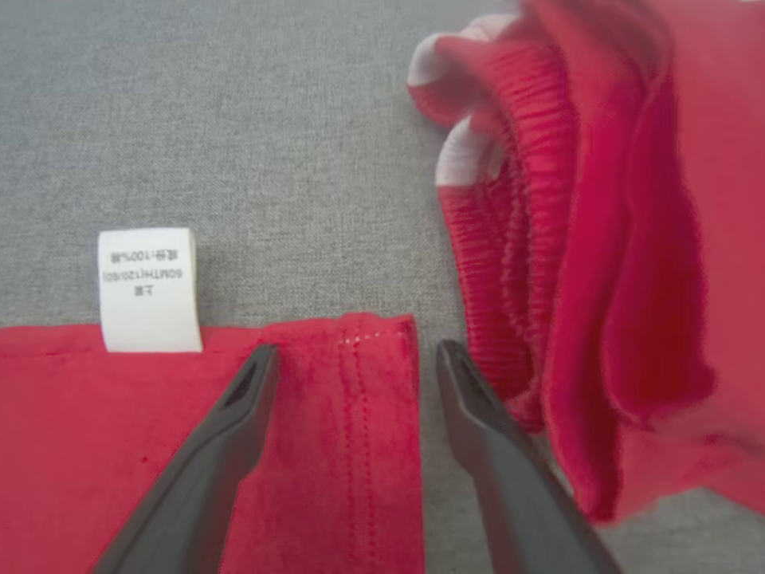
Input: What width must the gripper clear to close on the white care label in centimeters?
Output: 2.8cm.
